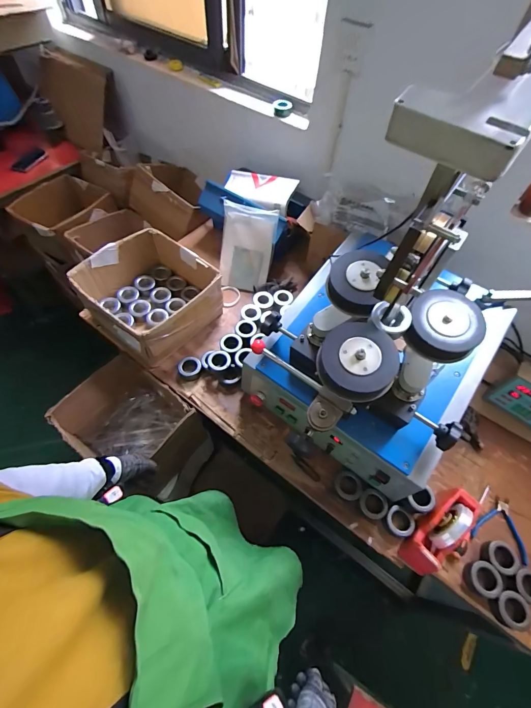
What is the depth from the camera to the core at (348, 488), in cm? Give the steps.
Edge pixels: (348, 471), (348, 501)
Real size parallel to the image plane ~ 7.7 cm
Size in the image = 501 - 471 = 30 px
Focal length ~ 320 px
Distance from the camera = focal length * real size / size in the image = 320 * 7.7 / 30 = 82.1 cm
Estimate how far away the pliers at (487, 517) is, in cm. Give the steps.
Edge pixels: (470, 532), (529, 562)
Real size parallel to the image plane ~ 16.7 cm
Size in the image = sqrt((529 - 470)**2 + (562 - 532)**2) = 66 px
Distance from the camera = focal length * real size / size in the image = 320 * 16.7 / 66 = 81.0 cm
